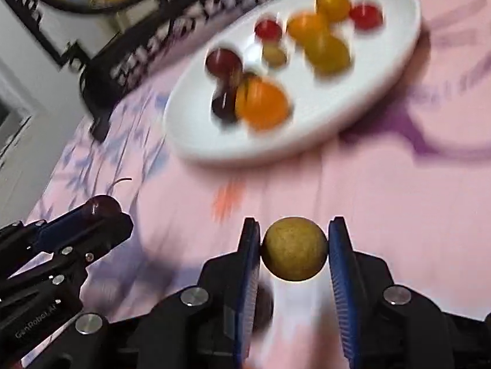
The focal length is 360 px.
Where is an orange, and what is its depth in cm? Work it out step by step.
Location: (302, 26)
Endpoints: (288, 35), (322, 16)
Size in pixels = sqrt((322 - 288)^2 + (35 - 16)^2) = 39 px
Physical size: about 3.7 cm
Distance from the camera = focal length * physical size / size in pixels = 360 * 3.7 / 39 = 34.2 cm
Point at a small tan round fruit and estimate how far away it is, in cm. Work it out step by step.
Location: (293, 242)
Endpoints: (294, 217), (294, 281)
Size in pixels = 281 - 217 = 64 px
Physical size: about 2.3 cm
Distance from the camera = focal length * physical size / size in pixels = 360 * 2.3 / 64 = 12.9 cm
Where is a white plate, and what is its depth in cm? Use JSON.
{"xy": [187, 125], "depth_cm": 32.8}
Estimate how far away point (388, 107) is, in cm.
24.5
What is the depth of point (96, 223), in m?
0.185
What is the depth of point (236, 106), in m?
0.272
